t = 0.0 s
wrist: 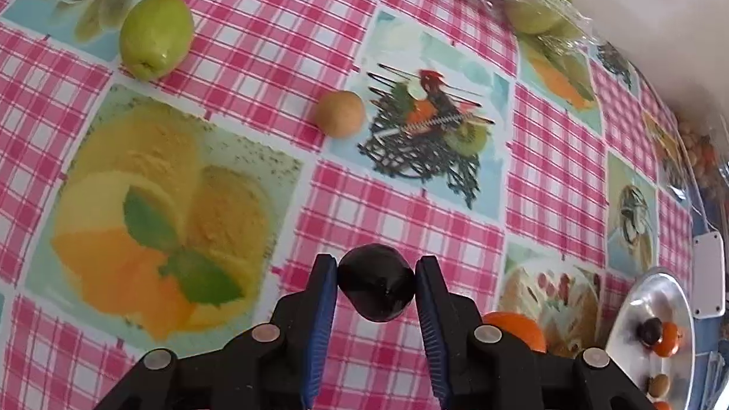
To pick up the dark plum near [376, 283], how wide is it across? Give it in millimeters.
around 23 mm
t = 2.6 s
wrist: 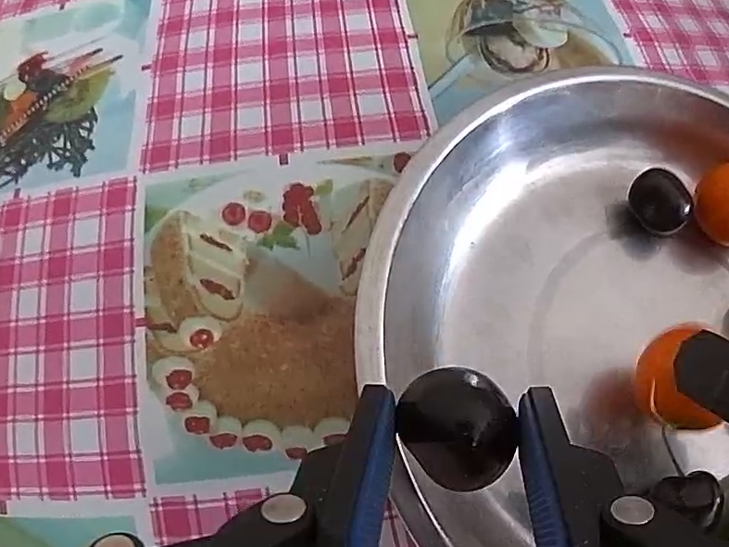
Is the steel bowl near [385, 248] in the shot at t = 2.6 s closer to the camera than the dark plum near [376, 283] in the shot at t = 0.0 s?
no
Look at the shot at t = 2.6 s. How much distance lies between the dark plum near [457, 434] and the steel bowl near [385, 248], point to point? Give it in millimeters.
around 74 mm
